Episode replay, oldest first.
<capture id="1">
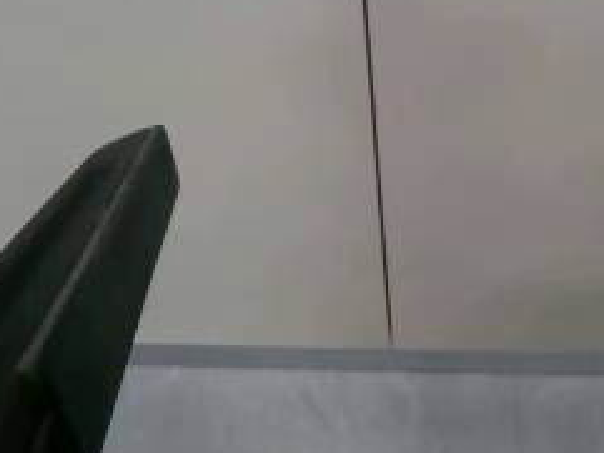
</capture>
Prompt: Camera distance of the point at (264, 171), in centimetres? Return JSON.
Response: {"value_cm": 62.4}

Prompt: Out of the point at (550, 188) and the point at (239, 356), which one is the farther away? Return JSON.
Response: {"value": "point at (239, 356)"}

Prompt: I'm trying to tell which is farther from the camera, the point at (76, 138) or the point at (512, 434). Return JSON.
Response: {"value": "point at (512, 434)"}

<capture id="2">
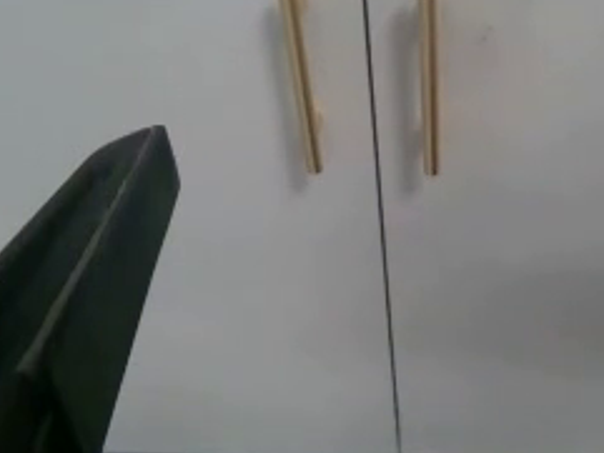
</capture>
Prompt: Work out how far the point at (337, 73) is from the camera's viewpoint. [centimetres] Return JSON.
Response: {"value_cm": 53.9}

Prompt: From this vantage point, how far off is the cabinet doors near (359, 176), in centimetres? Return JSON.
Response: {"value_cm": 60.9}

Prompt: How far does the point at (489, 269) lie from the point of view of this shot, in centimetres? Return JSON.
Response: {"value_cm": 67.1}

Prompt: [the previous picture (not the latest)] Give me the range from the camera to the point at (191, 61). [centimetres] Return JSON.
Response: {"value_cm": 55.6}

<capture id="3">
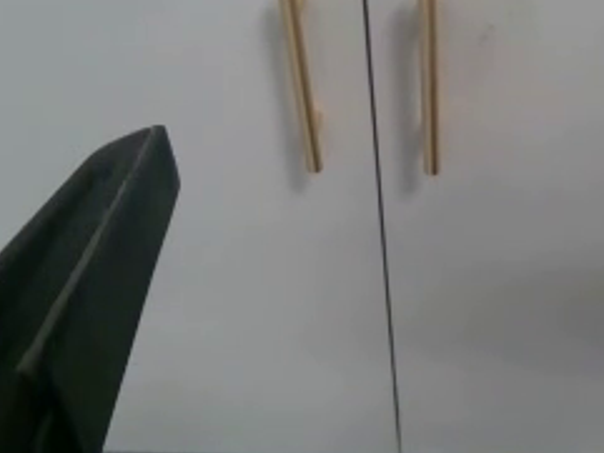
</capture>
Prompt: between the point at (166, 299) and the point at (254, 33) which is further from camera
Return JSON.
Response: {"value": "point at (166, 299)"}

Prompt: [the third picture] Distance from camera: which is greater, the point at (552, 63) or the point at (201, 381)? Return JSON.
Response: {"value": "point at (201, 381)"}

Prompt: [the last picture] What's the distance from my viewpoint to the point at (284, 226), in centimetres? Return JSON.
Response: {"value_cm": 65.7}

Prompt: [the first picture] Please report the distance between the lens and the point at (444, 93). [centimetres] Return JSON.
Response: {"value_cm": 54.9}

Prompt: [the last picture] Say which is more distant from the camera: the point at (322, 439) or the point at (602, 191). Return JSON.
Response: {"value": "point at (322, 439)"}

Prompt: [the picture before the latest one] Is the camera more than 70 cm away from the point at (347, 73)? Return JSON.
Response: {"value": false}

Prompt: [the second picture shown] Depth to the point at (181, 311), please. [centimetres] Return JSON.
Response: {"value_cm": 75.7}

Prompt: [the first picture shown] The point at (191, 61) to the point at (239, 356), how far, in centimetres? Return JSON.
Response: {"value_cm": 43.4}

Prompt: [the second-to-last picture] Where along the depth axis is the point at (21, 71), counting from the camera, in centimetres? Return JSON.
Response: {"value_cm": 57.1}

